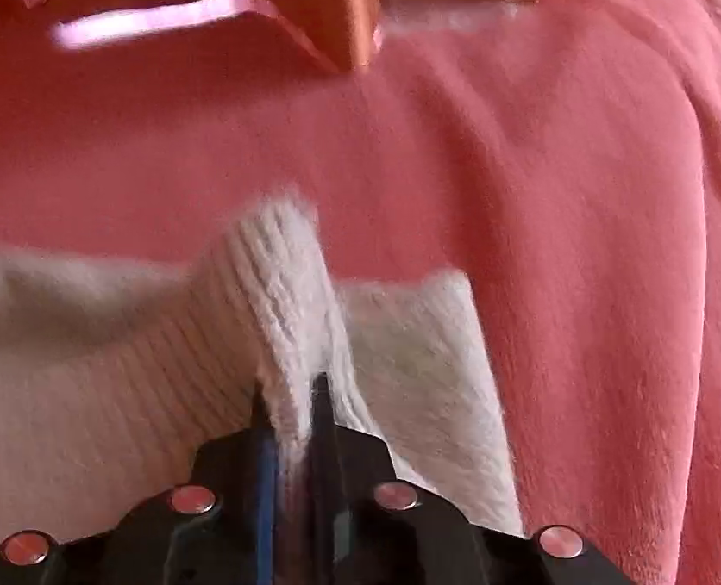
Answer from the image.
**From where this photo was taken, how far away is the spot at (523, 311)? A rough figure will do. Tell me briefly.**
About 17 centimetres from the camera.

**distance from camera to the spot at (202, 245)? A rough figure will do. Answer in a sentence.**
It's 20 centimetres away.

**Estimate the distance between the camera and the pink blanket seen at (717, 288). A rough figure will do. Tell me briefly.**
Roughly 19 centimetres.

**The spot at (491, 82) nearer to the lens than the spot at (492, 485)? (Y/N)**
N

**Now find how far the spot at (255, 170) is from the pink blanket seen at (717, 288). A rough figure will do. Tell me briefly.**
Just about 20 centimetres.

